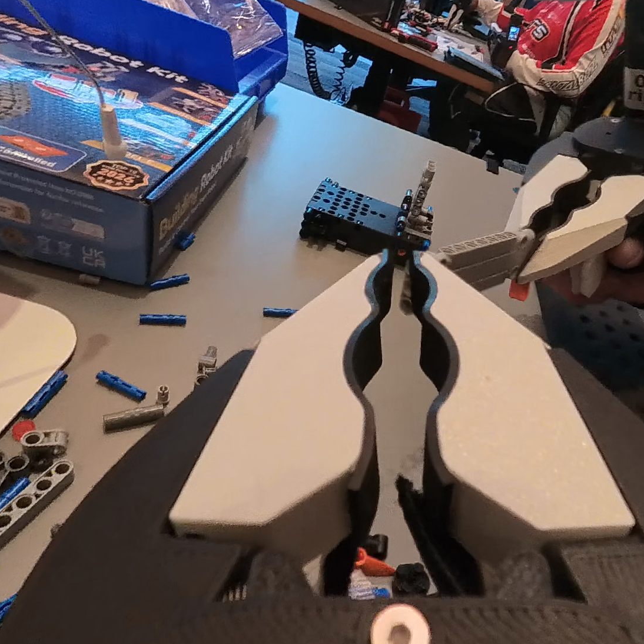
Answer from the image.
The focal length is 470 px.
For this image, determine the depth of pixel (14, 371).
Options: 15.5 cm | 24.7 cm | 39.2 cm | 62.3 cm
24.7 cm

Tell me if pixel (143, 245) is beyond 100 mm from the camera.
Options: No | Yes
Yes

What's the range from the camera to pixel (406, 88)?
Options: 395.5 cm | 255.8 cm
255.8 cm

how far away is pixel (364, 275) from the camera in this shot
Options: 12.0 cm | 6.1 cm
12.0 cm

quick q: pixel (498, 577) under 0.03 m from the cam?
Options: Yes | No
No

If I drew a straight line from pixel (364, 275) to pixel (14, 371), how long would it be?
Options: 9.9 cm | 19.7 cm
19.7 cm

